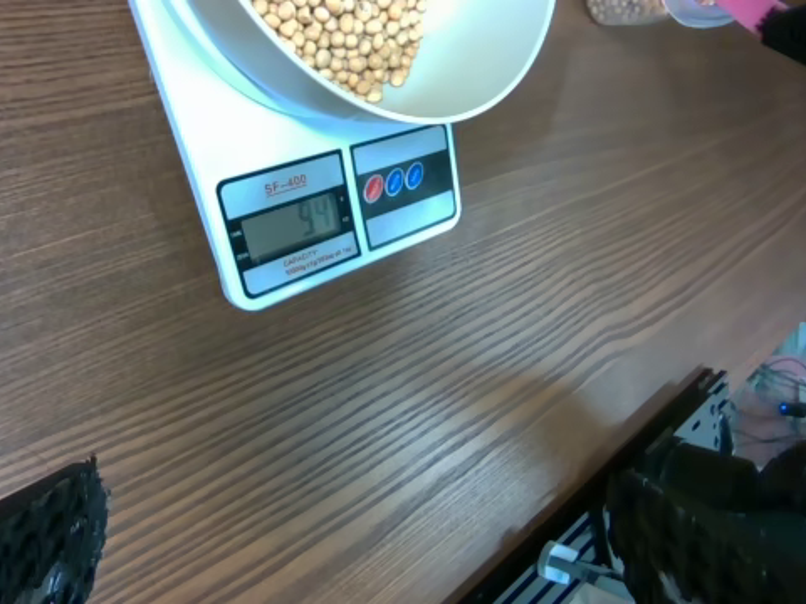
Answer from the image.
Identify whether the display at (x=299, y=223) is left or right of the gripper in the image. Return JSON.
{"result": "left"}
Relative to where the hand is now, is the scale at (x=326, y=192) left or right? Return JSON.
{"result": "left"}
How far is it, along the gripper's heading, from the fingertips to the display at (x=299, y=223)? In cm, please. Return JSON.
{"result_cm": 18.0}
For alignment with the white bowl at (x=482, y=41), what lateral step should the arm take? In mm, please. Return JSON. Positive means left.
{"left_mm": -50}
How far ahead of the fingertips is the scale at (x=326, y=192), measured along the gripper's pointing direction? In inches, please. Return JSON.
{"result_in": 7.6}
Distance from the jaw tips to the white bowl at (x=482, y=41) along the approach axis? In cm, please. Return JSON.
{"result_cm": 19.8}
